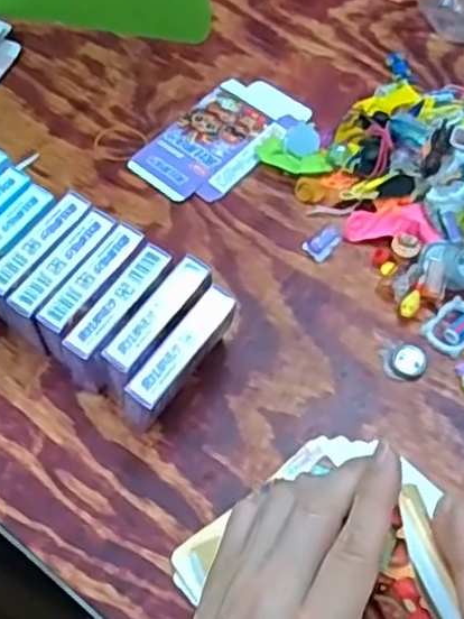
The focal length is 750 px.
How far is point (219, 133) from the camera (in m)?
0.65
